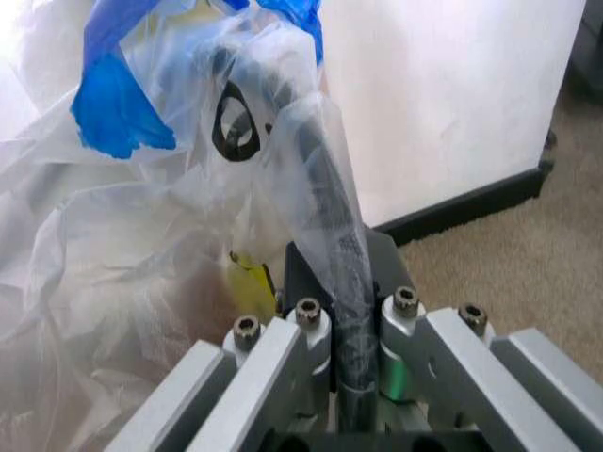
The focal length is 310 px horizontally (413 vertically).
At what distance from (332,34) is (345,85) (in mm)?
51

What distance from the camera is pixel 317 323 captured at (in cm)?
9.0

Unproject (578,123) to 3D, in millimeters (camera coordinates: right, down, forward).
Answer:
(585, -163, 628)

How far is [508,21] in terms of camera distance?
387 mm

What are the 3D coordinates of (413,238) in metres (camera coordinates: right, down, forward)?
(0.206, 0.014, 0.544)

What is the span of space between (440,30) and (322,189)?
0.37m

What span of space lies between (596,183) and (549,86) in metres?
0.21

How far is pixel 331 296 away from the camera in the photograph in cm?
9.8

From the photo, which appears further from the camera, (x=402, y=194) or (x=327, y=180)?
(x=402, y=194)

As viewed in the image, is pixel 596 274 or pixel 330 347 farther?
pixel 596 274

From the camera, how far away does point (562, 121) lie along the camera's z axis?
64.1 cm

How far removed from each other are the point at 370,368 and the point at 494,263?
49.7 centimetres

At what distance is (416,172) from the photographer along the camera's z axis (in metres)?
0.48

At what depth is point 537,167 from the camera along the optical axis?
522mm

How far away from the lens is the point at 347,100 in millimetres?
402

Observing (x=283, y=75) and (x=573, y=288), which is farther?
(x=573, y=288)

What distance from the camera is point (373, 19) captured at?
0.36 meters

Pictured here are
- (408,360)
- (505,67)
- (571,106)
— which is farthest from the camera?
(571,106)

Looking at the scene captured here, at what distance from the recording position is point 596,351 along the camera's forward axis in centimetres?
38.5

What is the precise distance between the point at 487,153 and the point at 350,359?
0.50 meters

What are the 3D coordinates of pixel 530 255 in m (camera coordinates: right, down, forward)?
(0.376, 0.033, 0.485)

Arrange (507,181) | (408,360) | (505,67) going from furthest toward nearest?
(507,181)
(505,67)
(408,360)

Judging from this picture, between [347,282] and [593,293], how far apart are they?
1.721 ft
